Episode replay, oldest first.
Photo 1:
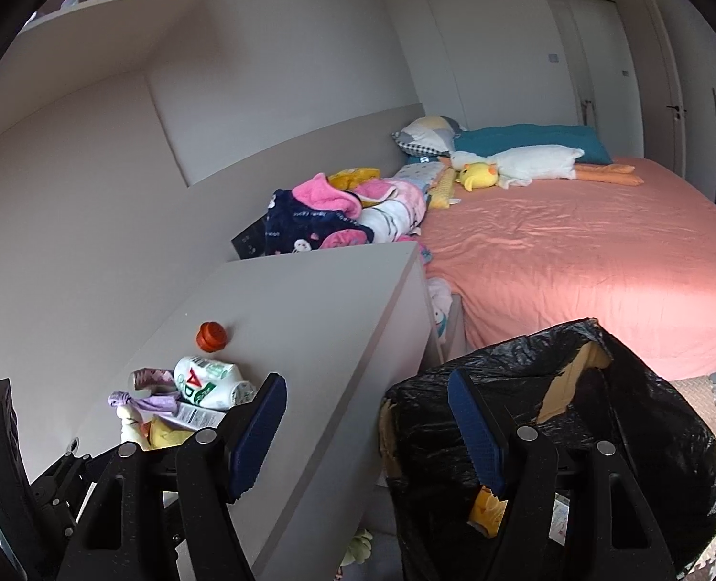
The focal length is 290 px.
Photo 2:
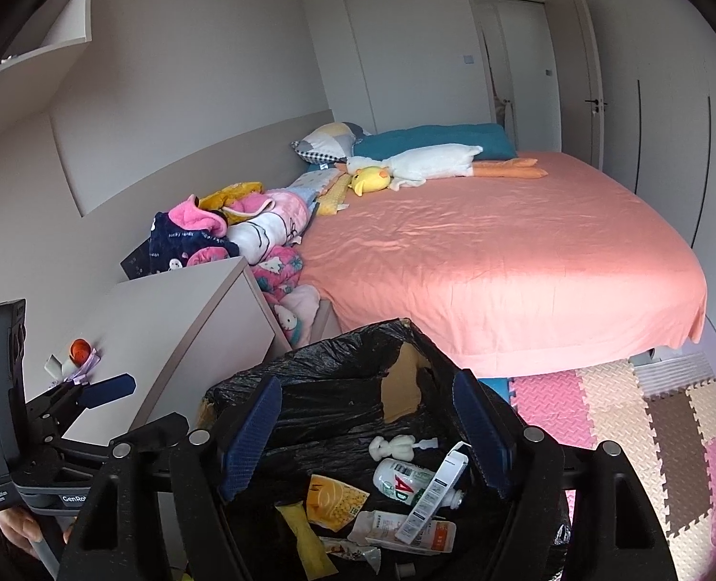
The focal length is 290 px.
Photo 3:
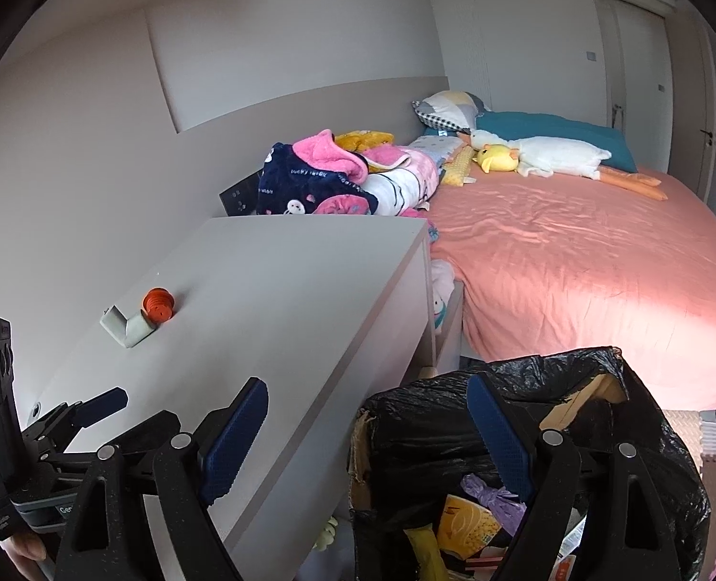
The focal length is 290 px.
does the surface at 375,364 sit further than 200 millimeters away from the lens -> Yes.
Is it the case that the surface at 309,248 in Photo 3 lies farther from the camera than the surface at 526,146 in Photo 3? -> No.
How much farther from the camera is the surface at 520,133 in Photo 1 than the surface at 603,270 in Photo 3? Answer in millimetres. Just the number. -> 803
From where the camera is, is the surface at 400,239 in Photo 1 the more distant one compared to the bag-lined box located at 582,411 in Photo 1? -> Yes.
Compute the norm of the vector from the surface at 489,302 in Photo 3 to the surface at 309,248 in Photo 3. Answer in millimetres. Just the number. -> 540
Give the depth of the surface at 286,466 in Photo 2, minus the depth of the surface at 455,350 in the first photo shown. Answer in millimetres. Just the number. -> -334
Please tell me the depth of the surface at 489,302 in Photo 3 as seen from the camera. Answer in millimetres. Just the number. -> 716
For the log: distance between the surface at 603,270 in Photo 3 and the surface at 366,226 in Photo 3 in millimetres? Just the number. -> 690
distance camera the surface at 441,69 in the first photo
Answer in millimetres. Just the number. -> 2075
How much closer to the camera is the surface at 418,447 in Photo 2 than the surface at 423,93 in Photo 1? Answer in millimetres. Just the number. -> 1875
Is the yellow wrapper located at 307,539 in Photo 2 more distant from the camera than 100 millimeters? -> Yes.
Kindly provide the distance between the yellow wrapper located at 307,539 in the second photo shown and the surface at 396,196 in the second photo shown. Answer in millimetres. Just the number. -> 1317
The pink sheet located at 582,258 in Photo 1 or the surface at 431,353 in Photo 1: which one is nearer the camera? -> surface at 431,353 in Photo 1
